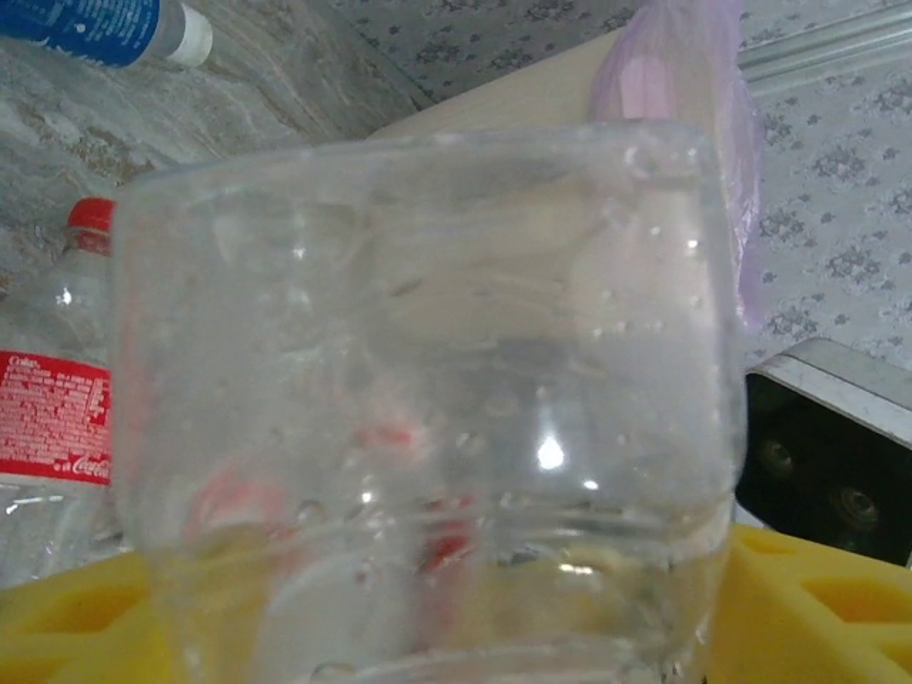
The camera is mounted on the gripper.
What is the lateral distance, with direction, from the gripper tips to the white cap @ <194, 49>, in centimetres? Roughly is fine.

16 left

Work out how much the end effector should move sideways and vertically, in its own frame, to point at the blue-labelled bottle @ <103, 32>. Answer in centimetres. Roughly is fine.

17 left; 9 up

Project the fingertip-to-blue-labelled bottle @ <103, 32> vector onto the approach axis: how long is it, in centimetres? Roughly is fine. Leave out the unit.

23

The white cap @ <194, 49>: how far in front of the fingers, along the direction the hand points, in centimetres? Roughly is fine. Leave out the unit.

28

